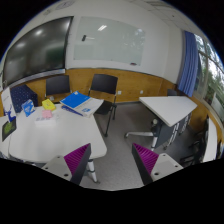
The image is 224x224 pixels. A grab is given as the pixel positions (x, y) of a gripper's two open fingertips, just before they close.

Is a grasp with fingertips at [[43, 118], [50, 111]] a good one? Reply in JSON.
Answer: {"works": true}

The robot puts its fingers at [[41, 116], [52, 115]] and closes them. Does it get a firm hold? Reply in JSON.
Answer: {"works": true}

